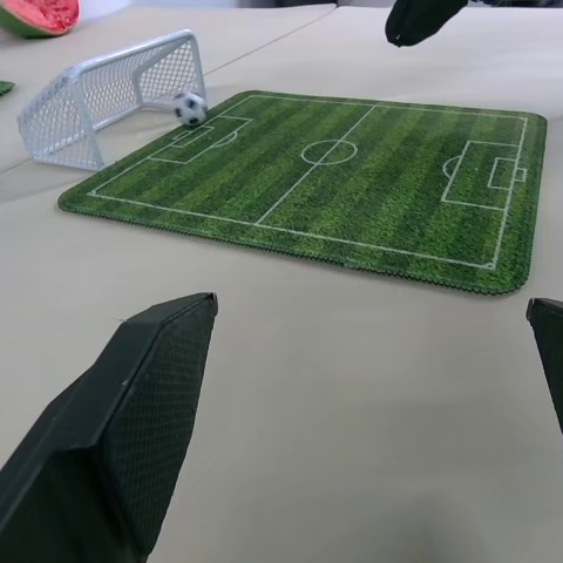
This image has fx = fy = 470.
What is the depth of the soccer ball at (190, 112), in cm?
32.8
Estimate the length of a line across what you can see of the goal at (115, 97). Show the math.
Real size ≈ 12.9 cm
Edge pixels: (32, 154), (196, 44)
Apparent size = sqrt((196 - 32)^2 + (154 - 44)^2) = 197 px
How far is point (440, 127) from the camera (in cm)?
29.5
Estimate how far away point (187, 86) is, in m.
0.34
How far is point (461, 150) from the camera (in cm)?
26.3
